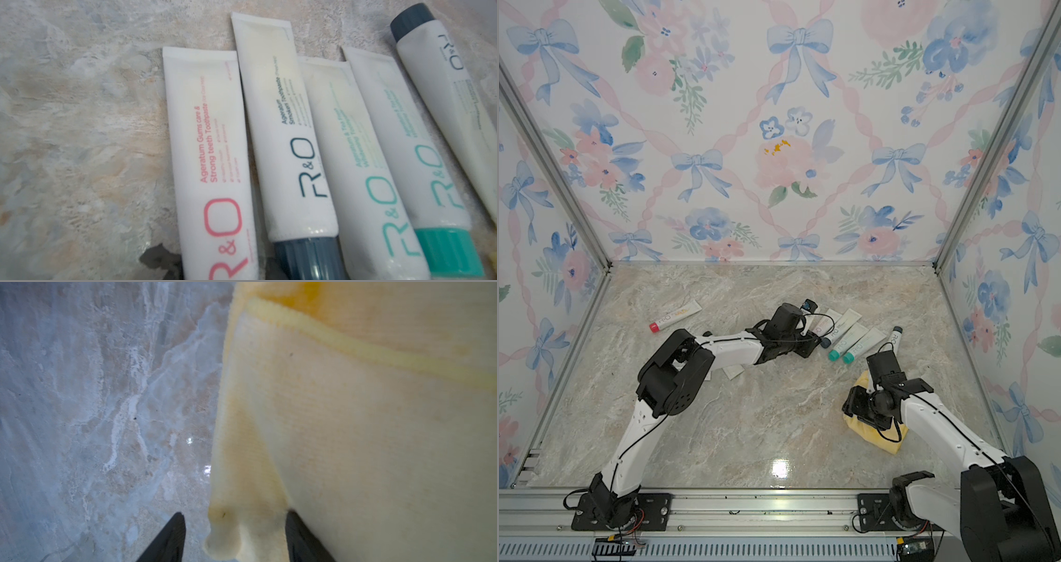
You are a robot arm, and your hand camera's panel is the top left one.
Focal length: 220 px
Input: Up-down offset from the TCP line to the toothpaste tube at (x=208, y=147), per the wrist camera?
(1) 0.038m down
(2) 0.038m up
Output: 2
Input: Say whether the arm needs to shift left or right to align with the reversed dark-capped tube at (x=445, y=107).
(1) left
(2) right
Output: 2
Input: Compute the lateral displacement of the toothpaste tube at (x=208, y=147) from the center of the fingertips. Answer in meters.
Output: 0.009m left.
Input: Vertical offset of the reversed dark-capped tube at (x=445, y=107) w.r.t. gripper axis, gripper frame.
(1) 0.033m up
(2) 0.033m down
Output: 1
